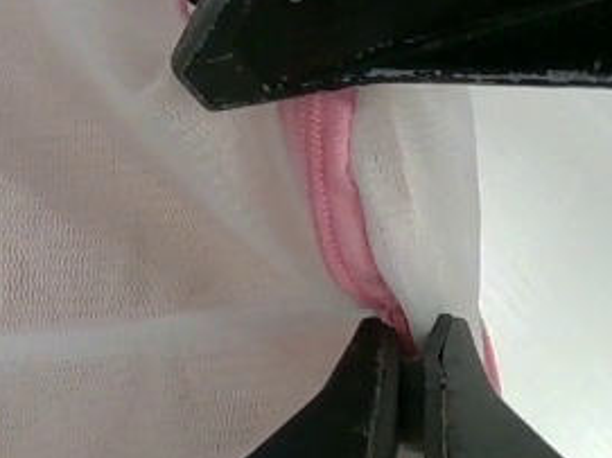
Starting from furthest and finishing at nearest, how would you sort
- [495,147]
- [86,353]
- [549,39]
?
[495,147]
[86,353]
[549,39]

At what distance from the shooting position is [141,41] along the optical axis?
0.246m

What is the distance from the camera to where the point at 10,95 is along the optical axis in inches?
9.54

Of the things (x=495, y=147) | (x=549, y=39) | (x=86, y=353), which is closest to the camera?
(x=549, y=39)

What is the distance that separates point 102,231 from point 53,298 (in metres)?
0.022

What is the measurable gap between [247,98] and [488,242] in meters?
0.180

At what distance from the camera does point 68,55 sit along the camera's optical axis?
24.3cm

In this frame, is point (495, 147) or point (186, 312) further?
point (495, 147)

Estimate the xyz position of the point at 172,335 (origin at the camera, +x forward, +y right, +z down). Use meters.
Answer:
(0.241, -0.035, 0.028)

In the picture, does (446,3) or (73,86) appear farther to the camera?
(73,86)

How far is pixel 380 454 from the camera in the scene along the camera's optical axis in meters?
0.089

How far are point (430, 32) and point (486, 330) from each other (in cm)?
19.1

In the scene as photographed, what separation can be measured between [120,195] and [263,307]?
0.160 feet

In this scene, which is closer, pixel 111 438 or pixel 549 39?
pixel 549 39

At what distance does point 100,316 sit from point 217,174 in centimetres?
4.8

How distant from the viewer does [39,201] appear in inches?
9.49

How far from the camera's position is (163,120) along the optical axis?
242mm

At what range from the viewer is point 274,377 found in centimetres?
24.5

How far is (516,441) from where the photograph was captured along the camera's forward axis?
0.090 m

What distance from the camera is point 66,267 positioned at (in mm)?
240

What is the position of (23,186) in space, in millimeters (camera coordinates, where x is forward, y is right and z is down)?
(241, -73, -11)

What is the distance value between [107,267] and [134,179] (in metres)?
0.025

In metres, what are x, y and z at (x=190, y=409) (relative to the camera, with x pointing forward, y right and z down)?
(0.240, -0.030, 0.048)
